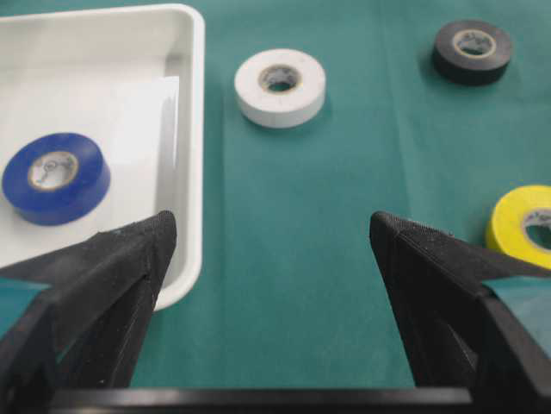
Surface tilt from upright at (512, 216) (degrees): 88
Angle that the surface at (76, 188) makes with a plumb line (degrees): 87
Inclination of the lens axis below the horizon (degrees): 56
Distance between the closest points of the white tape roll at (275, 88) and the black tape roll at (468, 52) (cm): 9.9
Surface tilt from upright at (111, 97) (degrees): 89
